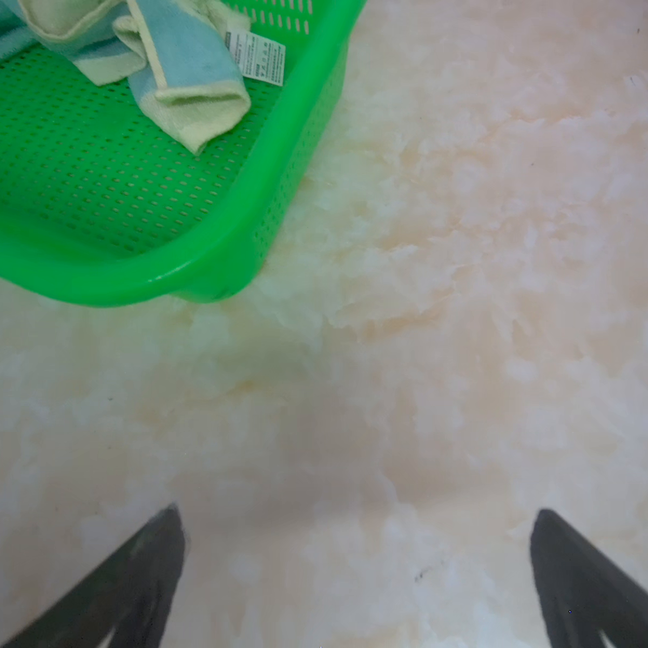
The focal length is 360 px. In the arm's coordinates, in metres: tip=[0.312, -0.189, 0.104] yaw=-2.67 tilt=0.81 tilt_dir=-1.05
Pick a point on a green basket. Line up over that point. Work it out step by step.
Green basket: at (15, 246)
Spot straight below the gripper: (360, 497)
Offset right in the picture ≈ -0.124 m
Offset up in the picture ≈ 0.087 m
Picture right, in the arm's axes = (cos(yaw), sin(yaw)) = (cos(-2.67), sin(-2.67)) = (-0.891, -0.454)
Picture up, in the arm's axes = (-sin(yaw), cos(yaw)) = (0.454, -0.891)
Move = offset right · picture right + offset up · picture up = -0.124 · (-0.891, -0.454) + 0.087 · (0.454, -0.891) = (0.150, -0.021) m
Target = tip + move = (0.312, -0.189) + (0.150, -0.021) = (0.462, -0.210) m
Distance to move = √(0.150² + (-0.021)²) = 0.151 m
Lined up before the move (within 0.02 m)? 0.151 ≥ 0.02, so no
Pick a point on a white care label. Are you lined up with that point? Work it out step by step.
White care label: at (263, 56)
Spot straight below the gripper: (360, 497)
Offset right in the picture ≈ -0.066 m
Offset up in the picture ≈ 0.276 m
Picture right, in the arm's axes = (cos(yaw), sin(yaw)) = (cos(-2.67), sin(-2.67)) = (-0.891, -0.454)
Picture up, in the arm's axes = (-sin(yaw), cos(yaw)) = (0.454, -0.891)
Move = offset right · picture right + offset up · picture up = -0.066 · (-0.891, -0.454) + 0.276 · (0.454, -0.891) = (0.184, -0.216) m
Target = tip + move = (0.312, -0.189) + (0.184, -0.216) = (0.496, -0.405) m
Distance to move = √(0.184² + (-0.216)²) = 0.284 m
Lined up (within 0.02 m)? 0.284 ≥ 0.02, so no
